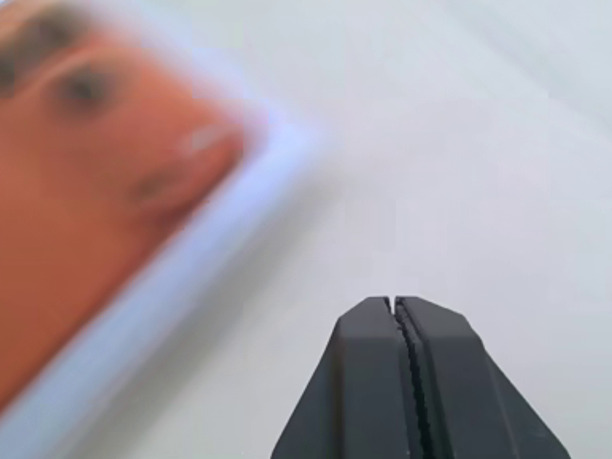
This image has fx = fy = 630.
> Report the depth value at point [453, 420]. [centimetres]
6.3 centimetres
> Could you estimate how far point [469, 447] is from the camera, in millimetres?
61 millimetres
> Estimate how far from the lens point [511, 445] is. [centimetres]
6.1 centimetres
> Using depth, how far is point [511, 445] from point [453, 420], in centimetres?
0.6 centimetres
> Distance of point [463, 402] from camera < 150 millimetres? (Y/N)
Y
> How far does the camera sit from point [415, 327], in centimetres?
8.0 centimetres
